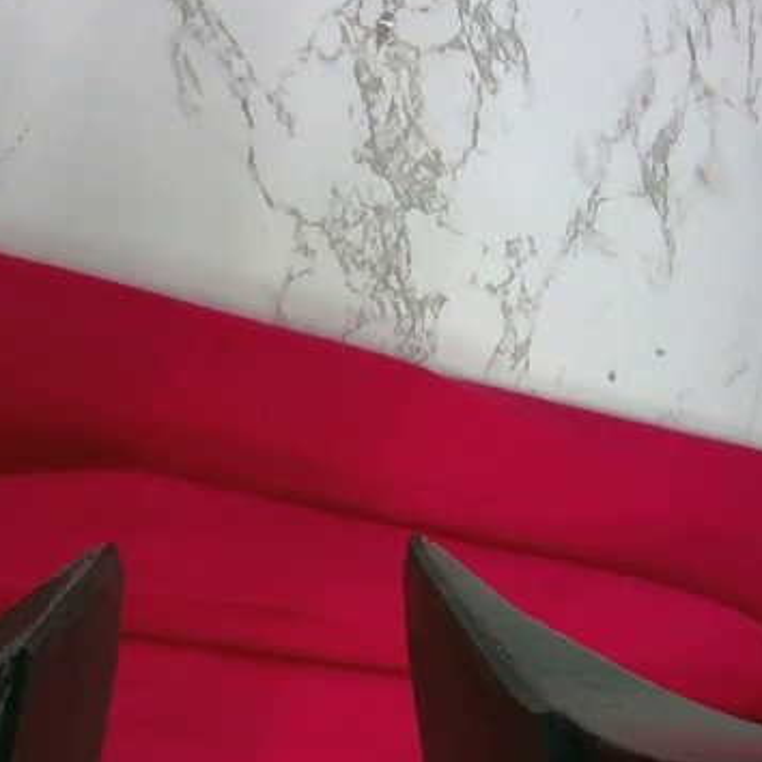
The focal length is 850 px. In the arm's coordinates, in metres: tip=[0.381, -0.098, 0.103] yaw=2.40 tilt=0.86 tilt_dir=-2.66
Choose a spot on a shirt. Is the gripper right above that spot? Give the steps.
Shirt: pixel (321, 565)
Where the gripper would land: (148, 505)
Gap right in the image ≈ 0.052 m
Gap up in the image ≈ -0.021 m
Image right, in the arm's axes = (cos(yaw), sin(yaw)) = (cos(2.40), sin(2.40)) = (-0.737, 0.675)
Image up, in the arm's axes = (-sin(yaw), cos(yaw)) = (-0.675, -0.737)
Move = gap right * image right + gap up * image up = 0.052 * (-0.737, 0.675) + (-0.021) * (-0.675, -0.737) = (-0.024, 0.051) m
Target = tip + move = (0.381, -0.098) + (-0.024, 0.051) = (0.357, -0.047) m
Length of the move = sqrt((-0.024)^2 + 0.051^2) = 0.056 m
Lined up (within 0.02 m)? 0.056 >= 0.02, so no
